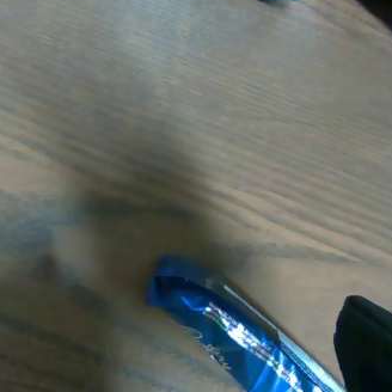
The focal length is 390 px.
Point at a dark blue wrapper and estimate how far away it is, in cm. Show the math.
Position in the image: (249, 344)
Edge pixels: (218, 363), (261, 315)
Size in pixels = √((261 − 218)² + (363 − 315)²) = 64 px
Physical size ≈ 3.2 cm
Depth = focal length × physical size / size in pixels = 390 × 3.2 / 64 = 19.5 cm
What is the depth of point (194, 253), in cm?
20.8
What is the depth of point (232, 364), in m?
0.185
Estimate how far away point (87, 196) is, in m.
0.206
